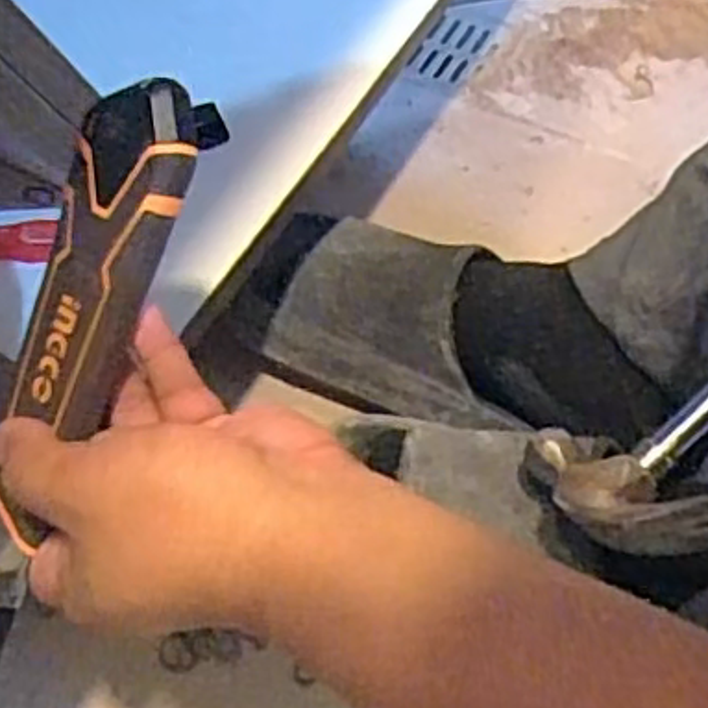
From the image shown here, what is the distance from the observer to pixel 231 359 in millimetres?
658

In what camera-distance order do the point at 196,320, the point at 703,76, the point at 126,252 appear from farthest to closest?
the point at 703,76
the point at 196,320
the point at 126,252

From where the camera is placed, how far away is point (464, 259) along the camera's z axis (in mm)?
607

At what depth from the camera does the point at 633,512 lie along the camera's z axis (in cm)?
43.2

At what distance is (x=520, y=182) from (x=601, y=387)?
229mm

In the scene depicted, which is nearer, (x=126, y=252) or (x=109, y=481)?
(x=109, y=481)

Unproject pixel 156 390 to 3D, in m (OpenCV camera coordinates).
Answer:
(-0.069, 0.013, 0.369)

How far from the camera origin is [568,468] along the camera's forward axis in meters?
0.475

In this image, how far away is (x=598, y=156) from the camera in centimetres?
79.0

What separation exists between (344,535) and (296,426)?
47 mm

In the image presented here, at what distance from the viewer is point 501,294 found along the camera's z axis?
1.934 feet

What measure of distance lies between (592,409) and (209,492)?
334 mm

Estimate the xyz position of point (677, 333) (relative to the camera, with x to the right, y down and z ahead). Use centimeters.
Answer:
(15.7, -1.2, 54.8)

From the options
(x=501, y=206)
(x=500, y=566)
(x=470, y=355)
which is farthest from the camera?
(x=501, y=206)

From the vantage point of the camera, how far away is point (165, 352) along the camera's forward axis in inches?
14.42

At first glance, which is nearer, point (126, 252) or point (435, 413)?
point (126, 252)

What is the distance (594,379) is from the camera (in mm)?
590

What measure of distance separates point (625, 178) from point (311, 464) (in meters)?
0.523

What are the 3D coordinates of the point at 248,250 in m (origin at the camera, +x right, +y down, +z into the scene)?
(-0.051, -0.050, 0.509)

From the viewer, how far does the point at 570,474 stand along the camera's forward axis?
18.48 inches

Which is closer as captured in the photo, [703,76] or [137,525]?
[137,525]

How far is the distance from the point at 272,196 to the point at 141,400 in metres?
0.183

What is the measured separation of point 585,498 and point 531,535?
7.7 cm
